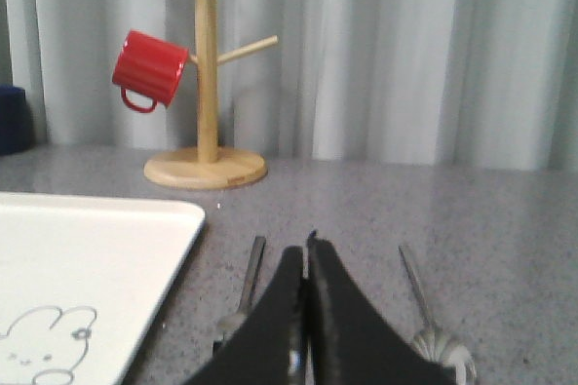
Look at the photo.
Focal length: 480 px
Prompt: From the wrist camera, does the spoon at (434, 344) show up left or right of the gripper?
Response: right

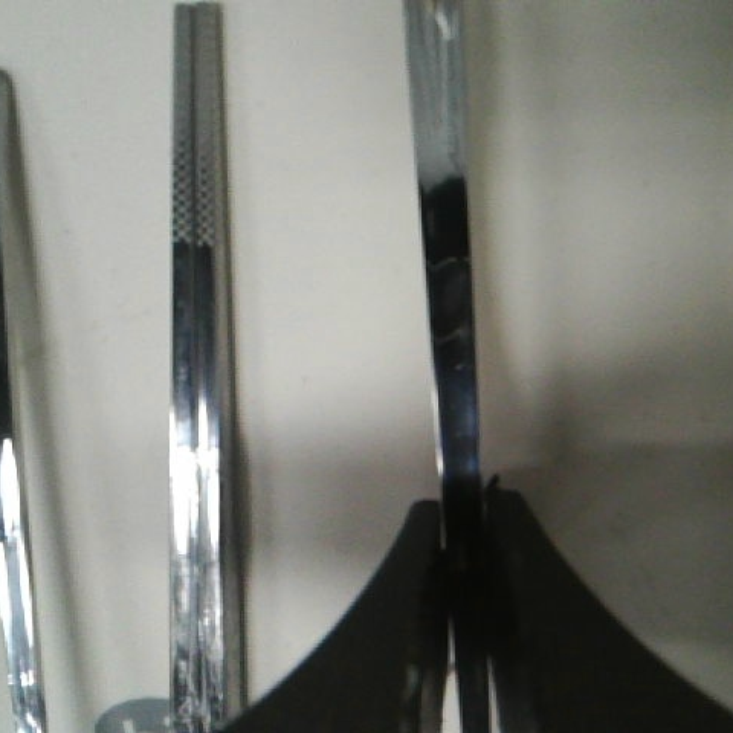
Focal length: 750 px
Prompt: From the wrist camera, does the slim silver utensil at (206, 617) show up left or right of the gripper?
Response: left

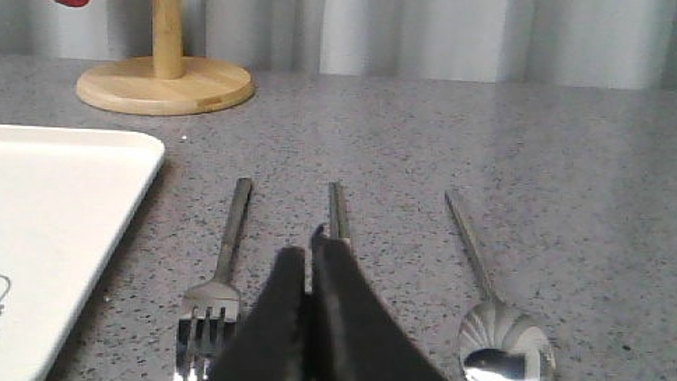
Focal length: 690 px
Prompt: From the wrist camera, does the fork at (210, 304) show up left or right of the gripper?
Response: left

